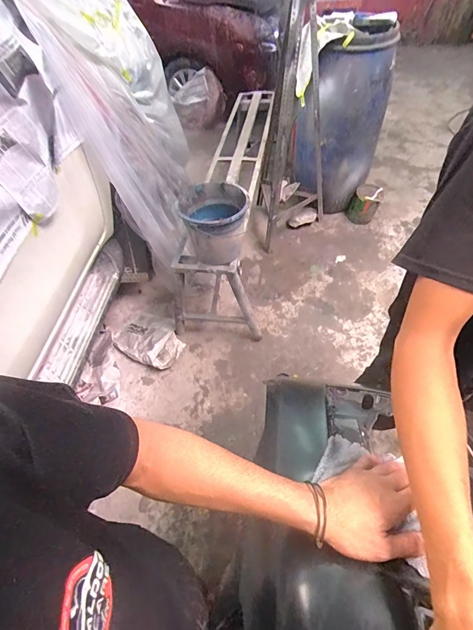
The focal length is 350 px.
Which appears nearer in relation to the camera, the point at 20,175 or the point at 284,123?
the point at 20,175

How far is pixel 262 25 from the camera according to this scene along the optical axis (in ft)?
7.132

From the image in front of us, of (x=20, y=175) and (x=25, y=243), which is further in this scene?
(x=25, y=243)

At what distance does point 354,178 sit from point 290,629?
2.032 metres

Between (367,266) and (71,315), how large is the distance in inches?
62.19

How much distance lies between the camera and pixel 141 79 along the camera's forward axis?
1.331m

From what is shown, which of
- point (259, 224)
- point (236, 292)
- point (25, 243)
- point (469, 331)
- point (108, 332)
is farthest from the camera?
point (259, 224)

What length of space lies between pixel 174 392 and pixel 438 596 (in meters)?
1.344

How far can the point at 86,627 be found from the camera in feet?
0.735

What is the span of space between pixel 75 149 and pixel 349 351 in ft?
4.594

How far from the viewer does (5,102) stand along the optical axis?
712mm

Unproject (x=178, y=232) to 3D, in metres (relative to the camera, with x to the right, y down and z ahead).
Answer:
(-0.265, -0.378, 1.583)

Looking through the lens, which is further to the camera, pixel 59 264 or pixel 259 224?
pixel 259 224

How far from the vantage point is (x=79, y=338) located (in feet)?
3.867

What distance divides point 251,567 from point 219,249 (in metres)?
0.997

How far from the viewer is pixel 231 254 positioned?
1315 millimetres

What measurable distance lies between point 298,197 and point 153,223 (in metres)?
1.005

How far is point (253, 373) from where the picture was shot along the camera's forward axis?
1639mm

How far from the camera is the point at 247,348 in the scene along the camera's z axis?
5.641ft

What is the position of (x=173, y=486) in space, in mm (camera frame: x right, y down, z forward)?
(-70, 190, 384)

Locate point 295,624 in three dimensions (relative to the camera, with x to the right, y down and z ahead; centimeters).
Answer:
(6.7, 35.5, 39.7)

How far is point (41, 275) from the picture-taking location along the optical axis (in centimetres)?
101.0

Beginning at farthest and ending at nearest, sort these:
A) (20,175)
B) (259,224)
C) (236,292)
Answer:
(259,224) → (236,292) → (20,175)
